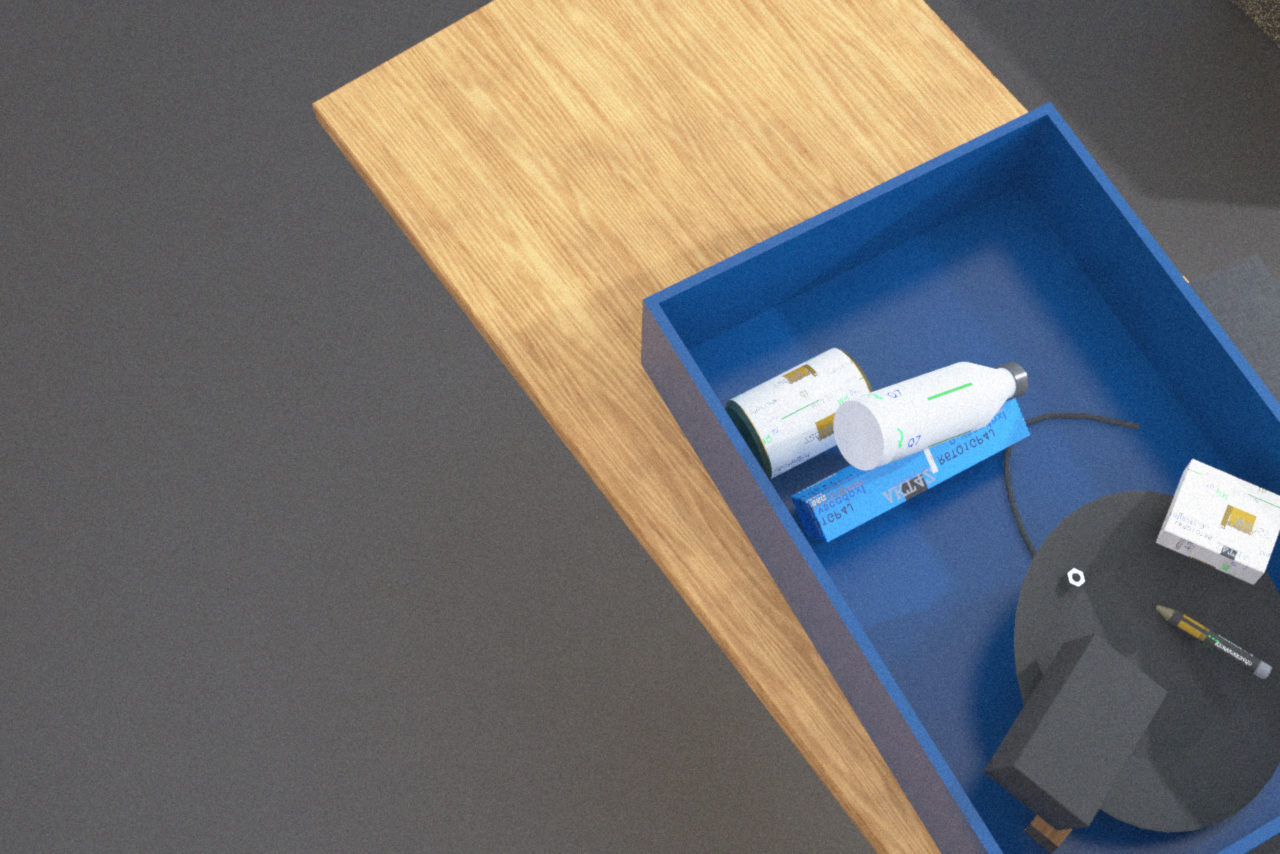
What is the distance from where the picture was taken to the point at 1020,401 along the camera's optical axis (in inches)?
63.18

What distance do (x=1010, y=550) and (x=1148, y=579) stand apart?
116 millimetres

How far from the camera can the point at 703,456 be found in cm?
156.4

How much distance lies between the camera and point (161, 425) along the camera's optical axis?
2.487m

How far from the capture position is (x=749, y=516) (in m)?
1.515

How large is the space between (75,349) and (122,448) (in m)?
0.167

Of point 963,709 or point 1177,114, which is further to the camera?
point 1177,114

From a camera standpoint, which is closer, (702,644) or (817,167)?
(817,167)

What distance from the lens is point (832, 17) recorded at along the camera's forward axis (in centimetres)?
177.3

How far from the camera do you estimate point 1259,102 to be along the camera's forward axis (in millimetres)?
2719

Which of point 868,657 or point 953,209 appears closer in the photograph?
point 868,657

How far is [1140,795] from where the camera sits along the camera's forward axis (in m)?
1.434

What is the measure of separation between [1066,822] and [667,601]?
1.078 meters

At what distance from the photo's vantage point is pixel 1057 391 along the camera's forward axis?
1.609m

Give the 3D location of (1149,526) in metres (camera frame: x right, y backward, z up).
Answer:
(0.410, -1.493, -0.080)

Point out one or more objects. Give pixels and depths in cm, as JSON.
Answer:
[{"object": "bottle", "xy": [923, 411], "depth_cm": 144.0}, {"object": "box", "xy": [1076, 733], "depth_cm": 135.1}]

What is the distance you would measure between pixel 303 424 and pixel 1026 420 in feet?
3.909

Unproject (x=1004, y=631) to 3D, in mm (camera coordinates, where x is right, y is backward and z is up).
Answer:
(299, -1520, -168)
